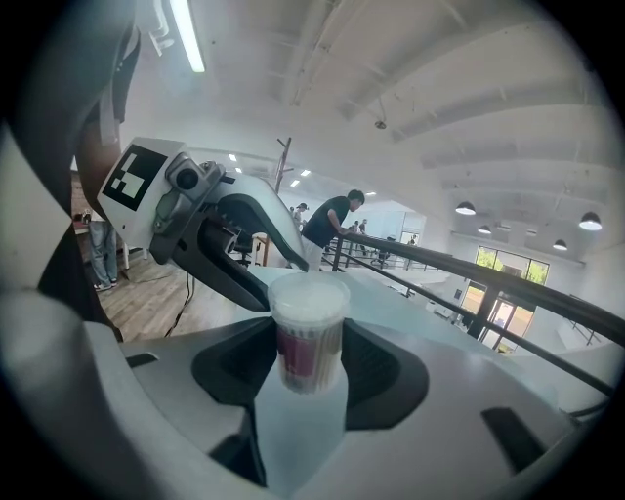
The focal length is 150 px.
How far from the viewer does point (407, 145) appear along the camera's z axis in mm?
3167

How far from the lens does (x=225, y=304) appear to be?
1654 mm

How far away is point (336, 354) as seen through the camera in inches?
3.36

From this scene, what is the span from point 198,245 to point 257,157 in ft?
11.385

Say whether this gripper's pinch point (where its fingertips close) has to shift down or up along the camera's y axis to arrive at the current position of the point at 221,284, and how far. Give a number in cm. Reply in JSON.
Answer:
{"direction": "up", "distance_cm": 2.4}

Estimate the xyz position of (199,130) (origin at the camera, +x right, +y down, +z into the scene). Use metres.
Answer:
(-2.429, -2.506, 2.193)

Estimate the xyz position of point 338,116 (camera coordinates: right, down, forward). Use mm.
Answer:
(590, -2990, 2707)

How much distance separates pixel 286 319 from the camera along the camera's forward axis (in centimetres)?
7.4

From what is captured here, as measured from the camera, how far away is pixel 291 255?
0.107 m

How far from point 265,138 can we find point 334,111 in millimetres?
1695

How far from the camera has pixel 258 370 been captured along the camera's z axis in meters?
0.068

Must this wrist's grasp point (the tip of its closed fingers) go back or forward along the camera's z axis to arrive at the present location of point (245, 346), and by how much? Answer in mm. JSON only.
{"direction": "back", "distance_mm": 47}

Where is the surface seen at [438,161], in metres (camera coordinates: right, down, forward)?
(3.632, -2.453, 3.105)

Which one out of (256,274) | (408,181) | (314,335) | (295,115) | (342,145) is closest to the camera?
(314,335)

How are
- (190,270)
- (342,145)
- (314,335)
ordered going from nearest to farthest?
(314,335), (190,270), (342,145)

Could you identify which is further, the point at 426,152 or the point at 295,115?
the point at 426,152

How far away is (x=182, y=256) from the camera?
96mm

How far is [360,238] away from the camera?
1.382m

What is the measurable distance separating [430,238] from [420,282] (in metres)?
1.680

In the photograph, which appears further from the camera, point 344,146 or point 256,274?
point 344,146

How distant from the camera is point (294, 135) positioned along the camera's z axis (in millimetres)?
2727

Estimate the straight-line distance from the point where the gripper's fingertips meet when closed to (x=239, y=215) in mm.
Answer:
104

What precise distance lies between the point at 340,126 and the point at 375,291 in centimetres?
366.6

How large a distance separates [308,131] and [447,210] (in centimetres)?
560.7

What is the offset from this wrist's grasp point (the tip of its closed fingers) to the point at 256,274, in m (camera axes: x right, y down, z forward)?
(-0.271, 0.086, 0.586)

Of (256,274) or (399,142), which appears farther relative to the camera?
(399,142)

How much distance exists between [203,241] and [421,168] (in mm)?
5443
